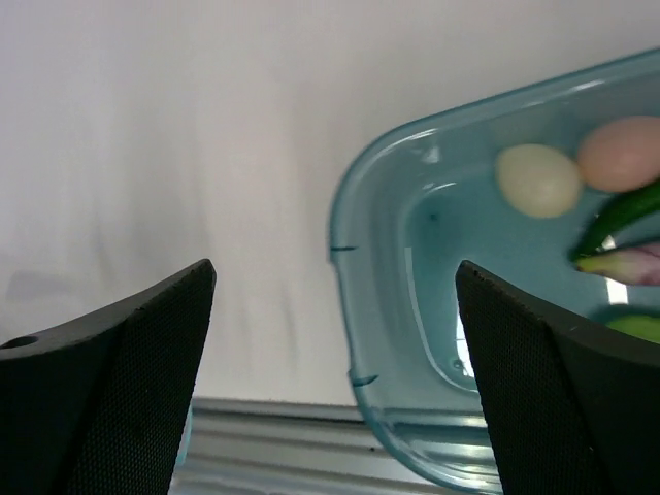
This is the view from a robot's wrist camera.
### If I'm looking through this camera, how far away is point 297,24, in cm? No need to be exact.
Roughly 40 centimetres.

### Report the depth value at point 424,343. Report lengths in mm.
Roughly 354 millimetres.

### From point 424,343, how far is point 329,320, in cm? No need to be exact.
Roughly 9 centimetres.

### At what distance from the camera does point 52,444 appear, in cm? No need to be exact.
Roughly 7 centimetres.

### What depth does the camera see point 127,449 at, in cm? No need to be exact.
Roughly 9 centimetres.

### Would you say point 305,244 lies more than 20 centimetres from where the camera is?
Yes.

